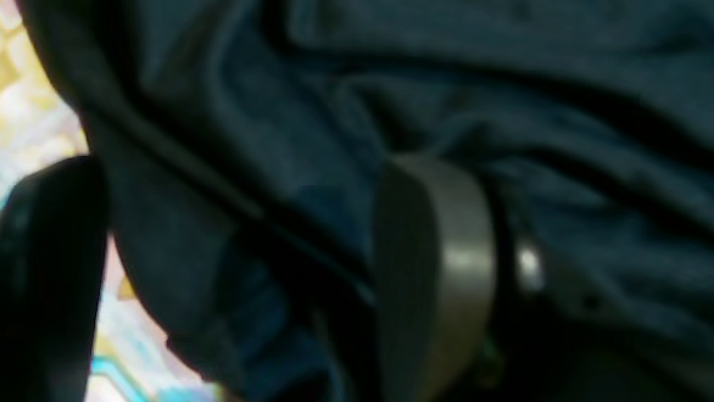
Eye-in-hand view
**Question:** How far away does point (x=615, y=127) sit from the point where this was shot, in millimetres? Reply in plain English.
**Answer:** Measured from the camera, point (x=615, y=127) is 192 mm away.

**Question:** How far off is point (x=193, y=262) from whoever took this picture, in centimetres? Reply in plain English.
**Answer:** The z-distance from the camera to point (x=193, y=262) is 14.3 cm.

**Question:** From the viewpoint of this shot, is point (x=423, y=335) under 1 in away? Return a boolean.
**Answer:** False

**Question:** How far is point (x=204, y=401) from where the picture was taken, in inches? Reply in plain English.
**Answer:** Point (x=204, y=401) is at a depth of 6.0 in.

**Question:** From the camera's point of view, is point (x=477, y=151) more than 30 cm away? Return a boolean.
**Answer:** False

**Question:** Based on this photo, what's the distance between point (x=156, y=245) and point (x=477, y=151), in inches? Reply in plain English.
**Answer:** The 3D distance between point (x=156, y=245) and point (x=477, y=151) comes to 3.3 in.

